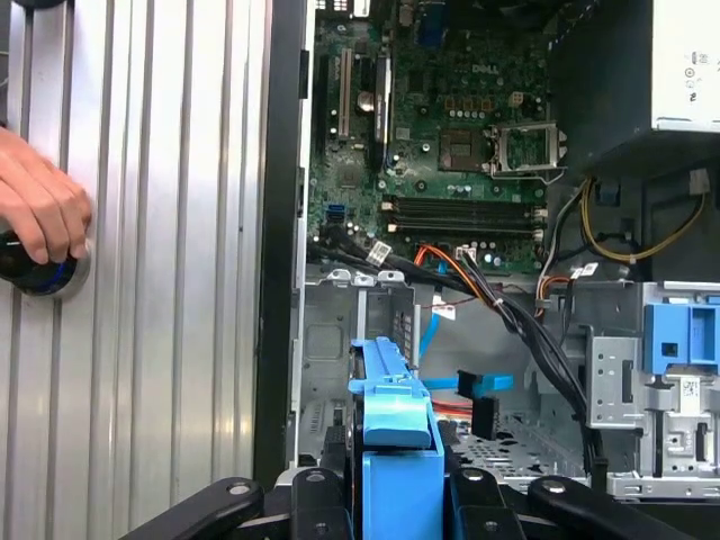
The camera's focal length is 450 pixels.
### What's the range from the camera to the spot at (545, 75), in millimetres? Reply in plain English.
The estimated depth of the spot at (545, 75) from the camera is 444 millimetres.

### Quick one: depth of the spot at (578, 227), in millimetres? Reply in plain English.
Looking through the camera, the spot at (578, 227) is about 445 millimetres away.

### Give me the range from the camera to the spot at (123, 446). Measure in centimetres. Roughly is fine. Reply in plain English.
In camera coordinates, the spot at (123, 446) has a depth of 43 centimetres.

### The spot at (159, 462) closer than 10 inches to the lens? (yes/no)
No

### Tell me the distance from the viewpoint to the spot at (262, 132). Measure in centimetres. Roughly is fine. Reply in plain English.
The camera sees the spot at (262, 132) at a depth of 45 centimetres.

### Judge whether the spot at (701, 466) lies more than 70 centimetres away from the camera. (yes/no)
No

